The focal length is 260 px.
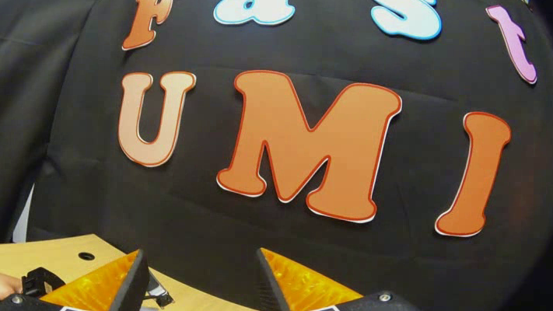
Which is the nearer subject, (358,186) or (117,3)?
(358,186)

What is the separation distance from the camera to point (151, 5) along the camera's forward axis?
61.5 centimetres

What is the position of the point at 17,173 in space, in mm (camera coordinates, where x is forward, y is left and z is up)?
(497, 864, -91)

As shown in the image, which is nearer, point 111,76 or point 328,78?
point 328,78

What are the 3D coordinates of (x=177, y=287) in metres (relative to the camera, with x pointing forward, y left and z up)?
(0.567, 0.243, -0.428)

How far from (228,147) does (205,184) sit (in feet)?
0.361

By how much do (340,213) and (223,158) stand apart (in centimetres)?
26.7

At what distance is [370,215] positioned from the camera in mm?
427

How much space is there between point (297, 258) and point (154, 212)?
38.6cm

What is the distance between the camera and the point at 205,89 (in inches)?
20.51

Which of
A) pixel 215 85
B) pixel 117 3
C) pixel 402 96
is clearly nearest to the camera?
pixel 402 96

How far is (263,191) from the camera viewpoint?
48.4 cm

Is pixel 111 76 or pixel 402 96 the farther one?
pixel 111 76

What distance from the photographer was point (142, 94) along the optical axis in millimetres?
588

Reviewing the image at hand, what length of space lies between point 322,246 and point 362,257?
0.295ft

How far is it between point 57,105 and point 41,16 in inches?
16.34

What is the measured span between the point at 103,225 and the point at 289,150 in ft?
2.247

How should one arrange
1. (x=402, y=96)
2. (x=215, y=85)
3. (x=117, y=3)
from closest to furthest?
(x=402, y=96) → (x=215, y=85) → (x=117, y=3)

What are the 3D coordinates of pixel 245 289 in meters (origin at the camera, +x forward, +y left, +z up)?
(0.525, 0.049, -0.370)

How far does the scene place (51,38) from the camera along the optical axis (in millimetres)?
507

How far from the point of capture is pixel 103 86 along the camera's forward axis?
0.631 meters

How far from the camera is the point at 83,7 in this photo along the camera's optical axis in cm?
58.5

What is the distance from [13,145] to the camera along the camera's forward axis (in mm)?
468
